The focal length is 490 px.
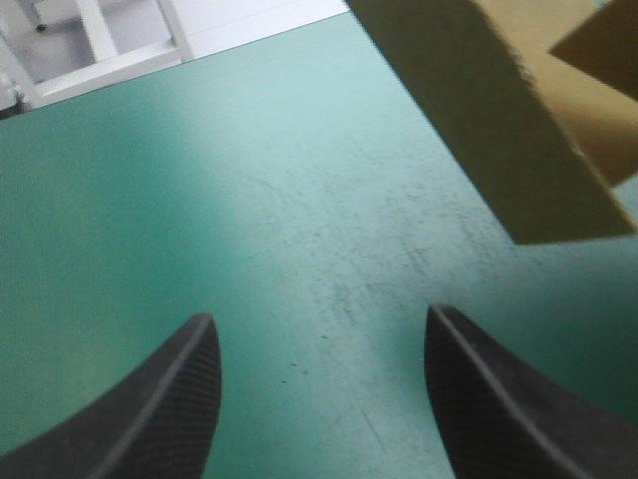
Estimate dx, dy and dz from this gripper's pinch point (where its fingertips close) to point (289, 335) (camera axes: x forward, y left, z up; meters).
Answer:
(0.248, 0.021, -0.059)

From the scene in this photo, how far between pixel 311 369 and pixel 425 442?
0.09 metres

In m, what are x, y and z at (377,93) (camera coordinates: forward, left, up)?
(0.544, -0.068, 0.134)

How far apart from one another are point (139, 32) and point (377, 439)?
241.7cm

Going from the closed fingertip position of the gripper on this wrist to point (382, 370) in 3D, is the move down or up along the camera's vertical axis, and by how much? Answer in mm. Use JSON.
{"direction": "down", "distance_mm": 77}

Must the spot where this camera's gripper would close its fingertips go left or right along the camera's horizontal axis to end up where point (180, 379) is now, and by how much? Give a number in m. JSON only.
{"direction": "left", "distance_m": 0.026}

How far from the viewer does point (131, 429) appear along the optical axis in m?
0.07

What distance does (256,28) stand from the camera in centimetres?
220.5

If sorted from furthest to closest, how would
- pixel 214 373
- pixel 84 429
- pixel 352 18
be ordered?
pixel 352 18 → pixel 214 373 → pixel 84 429

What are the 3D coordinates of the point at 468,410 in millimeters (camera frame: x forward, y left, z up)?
(92, -28, -36)

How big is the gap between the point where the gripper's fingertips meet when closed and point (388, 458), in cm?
22.7

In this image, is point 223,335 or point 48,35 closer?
point 223,335

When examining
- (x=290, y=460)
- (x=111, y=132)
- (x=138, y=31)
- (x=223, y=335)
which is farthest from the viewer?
(x=138, y=31)

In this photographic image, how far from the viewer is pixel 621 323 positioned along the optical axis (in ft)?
1.13

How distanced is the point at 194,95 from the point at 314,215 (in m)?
0.24

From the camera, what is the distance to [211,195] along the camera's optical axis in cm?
47.3

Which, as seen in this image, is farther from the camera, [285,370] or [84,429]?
[285,370]

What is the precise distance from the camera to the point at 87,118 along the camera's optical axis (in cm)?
57.7

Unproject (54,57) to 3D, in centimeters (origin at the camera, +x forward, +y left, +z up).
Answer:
(236.9, 124.1, 75.0)

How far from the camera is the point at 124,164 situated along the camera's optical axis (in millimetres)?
517

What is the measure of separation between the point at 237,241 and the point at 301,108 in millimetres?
187

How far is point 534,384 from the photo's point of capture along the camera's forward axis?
8.1cm

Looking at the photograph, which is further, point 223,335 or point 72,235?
point 72,235

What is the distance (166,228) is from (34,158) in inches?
8.01

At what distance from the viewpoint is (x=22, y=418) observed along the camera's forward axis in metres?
0.35

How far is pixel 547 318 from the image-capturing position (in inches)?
13.90

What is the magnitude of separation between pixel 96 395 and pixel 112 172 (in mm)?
238
